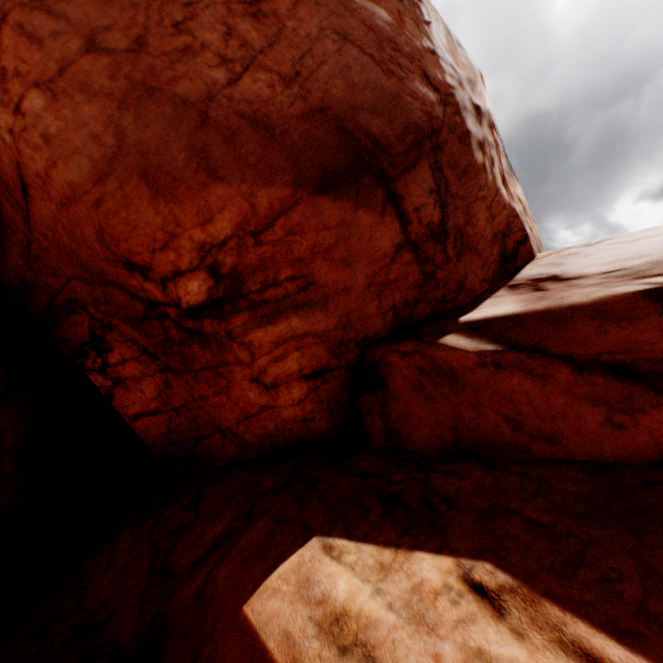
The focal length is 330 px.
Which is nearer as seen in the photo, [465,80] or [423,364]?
[423,364]

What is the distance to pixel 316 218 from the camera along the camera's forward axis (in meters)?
4.92

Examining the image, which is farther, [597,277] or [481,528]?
[597,277]

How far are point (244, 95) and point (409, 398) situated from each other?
16.6 ft

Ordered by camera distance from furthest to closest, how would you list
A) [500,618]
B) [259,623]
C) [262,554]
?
1. [262,554]
2. [259,623]
3. [500,618]

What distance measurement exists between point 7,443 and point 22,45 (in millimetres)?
5462

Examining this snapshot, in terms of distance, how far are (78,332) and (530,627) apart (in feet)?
23.4

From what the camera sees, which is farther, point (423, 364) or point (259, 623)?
point (423, 364)

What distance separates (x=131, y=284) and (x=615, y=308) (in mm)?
7069

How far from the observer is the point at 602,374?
13.5 feet

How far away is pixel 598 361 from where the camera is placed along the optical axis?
416cm

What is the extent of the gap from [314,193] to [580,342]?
432 centimetres

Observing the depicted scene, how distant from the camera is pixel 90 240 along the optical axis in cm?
491

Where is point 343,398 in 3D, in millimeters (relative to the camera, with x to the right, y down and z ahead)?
(224, 1256, 6230)

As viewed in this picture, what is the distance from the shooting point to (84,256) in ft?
17.0

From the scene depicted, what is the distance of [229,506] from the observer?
5.01 m

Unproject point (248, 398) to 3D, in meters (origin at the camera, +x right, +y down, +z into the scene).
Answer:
(-1.47, 1.18, 5.85)

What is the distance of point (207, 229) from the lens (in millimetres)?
4637

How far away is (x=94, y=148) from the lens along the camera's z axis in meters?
4.36

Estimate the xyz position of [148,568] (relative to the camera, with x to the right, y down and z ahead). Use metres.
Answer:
(-2.56, 3.31, 4.64)

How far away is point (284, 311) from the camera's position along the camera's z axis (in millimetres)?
5082

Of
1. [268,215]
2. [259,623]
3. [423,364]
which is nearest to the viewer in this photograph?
[259,623]

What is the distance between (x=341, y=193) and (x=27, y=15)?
4399 millimetres
